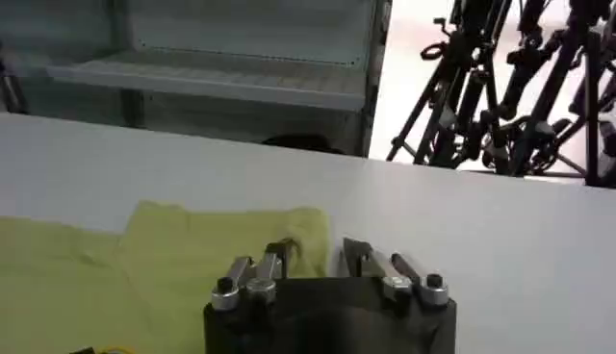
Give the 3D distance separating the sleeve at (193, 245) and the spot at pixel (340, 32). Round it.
About 99 centimetres.
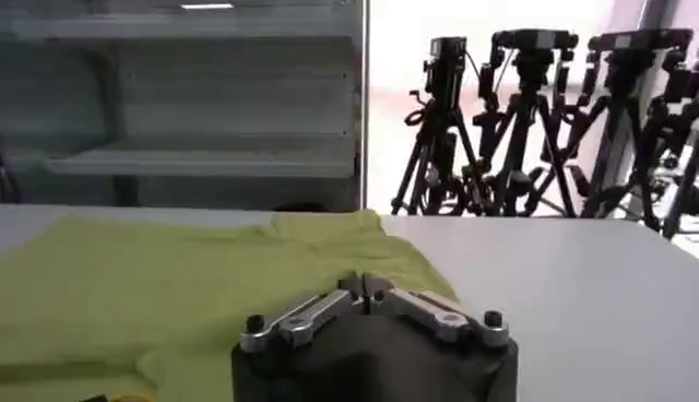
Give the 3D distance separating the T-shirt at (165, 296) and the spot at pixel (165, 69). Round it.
About 117 centimetres.
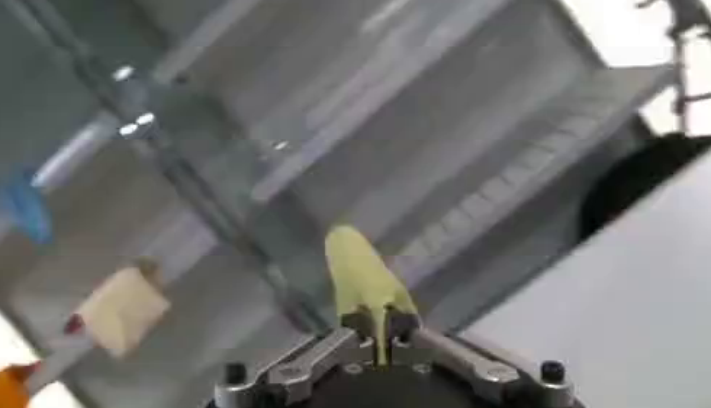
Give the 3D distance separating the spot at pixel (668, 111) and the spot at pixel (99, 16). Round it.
About 160 centimetres.
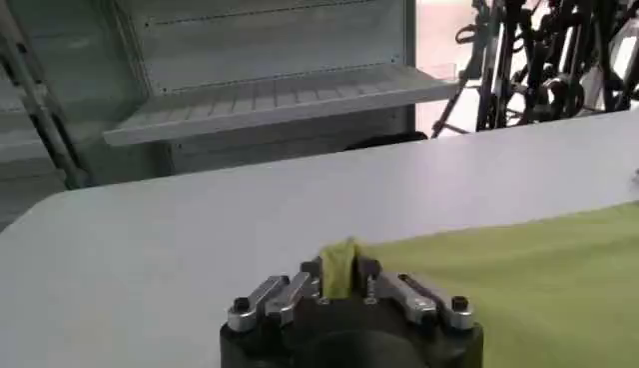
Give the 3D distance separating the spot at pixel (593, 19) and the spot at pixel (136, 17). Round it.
About 139 centimetres.
